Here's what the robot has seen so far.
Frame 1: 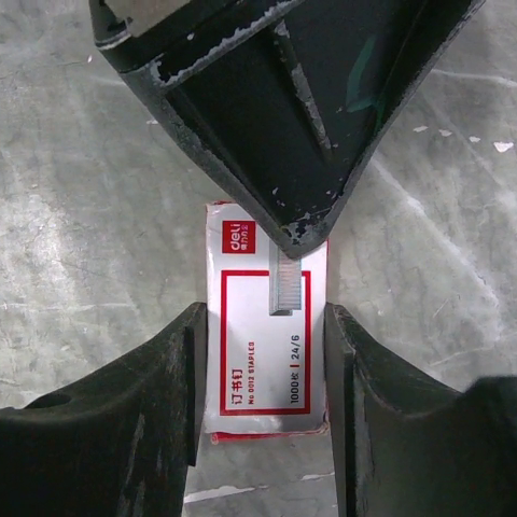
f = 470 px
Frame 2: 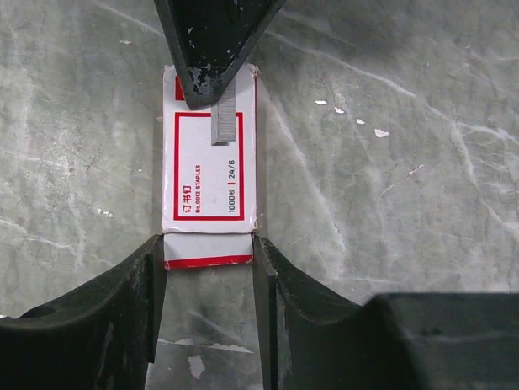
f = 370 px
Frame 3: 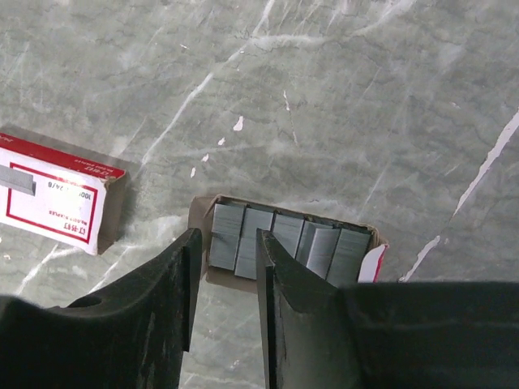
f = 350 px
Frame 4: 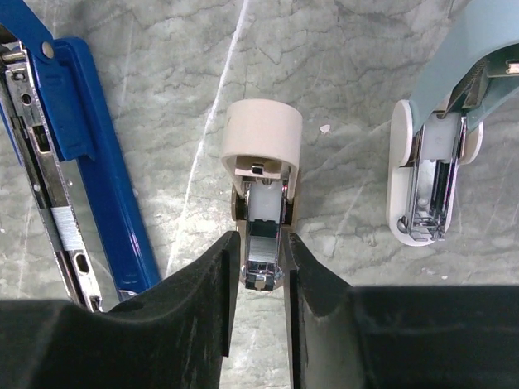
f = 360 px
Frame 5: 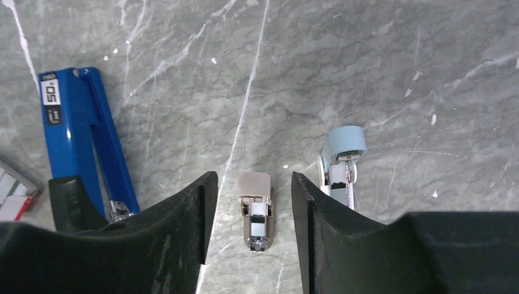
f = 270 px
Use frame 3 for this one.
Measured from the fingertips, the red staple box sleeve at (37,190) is 89 millimetres away.
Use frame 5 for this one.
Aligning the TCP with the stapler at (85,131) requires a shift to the left.
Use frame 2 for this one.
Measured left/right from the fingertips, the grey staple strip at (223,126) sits 5 millimetres to the right.
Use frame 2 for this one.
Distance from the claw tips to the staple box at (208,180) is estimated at 27 millimetres.
